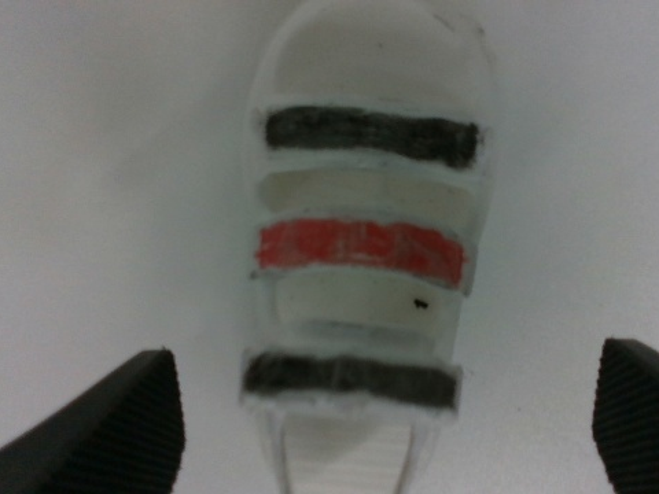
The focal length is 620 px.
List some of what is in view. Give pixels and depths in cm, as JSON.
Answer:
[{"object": "shoe", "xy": [365, 247], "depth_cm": 11.4}]

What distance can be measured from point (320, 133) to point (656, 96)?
8.0 centimetres

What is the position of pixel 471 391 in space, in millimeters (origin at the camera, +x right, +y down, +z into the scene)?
(37, 38, 162)

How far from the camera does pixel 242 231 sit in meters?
0.157

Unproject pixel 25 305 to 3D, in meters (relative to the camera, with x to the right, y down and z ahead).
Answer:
(-0.080, 0.015, 0.169)

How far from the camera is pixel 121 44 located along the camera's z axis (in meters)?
0.150

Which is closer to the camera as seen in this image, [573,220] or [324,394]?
[324,394]

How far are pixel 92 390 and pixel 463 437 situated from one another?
102 mm

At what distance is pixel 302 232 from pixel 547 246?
0.220 feet

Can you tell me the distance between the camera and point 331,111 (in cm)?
11.4

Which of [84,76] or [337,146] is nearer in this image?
[337,146]

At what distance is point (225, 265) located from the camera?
16.1 centimetres

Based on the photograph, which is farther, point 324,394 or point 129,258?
point 129,258

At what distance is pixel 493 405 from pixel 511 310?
2.7 cm

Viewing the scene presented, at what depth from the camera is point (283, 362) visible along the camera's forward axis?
11.5 centimetres

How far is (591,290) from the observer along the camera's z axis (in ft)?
0.501

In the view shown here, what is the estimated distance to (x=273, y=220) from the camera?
0.395 ft

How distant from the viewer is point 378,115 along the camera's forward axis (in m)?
0.113
